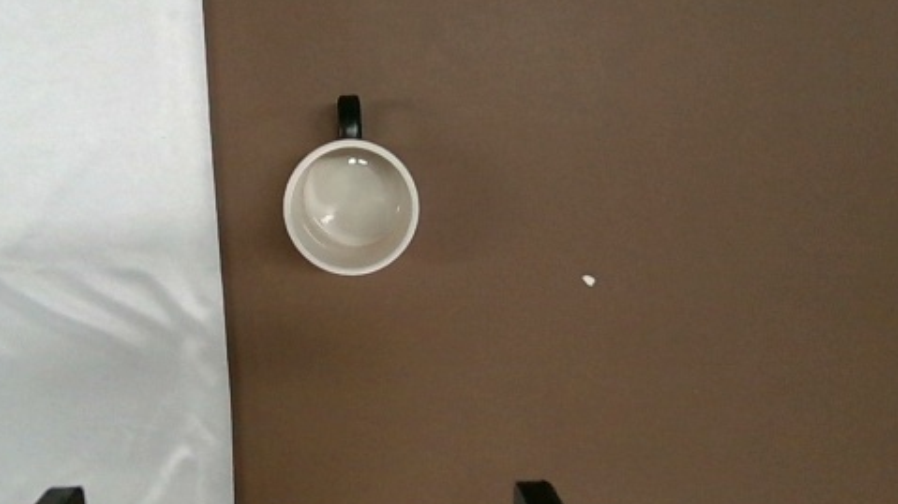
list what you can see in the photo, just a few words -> mug, small white bit, white cloth, brown surface, gripper tips
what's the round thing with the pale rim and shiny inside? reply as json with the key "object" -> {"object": "mug"}
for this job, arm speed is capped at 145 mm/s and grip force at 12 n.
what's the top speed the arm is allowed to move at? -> the arm can move at up to 145 mm/s.
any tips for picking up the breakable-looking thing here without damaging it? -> grip it gently by the handle or rim and keep it upright, since it looks like ceramic.
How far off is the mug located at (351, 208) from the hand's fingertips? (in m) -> My estimate: 0.436 metres.
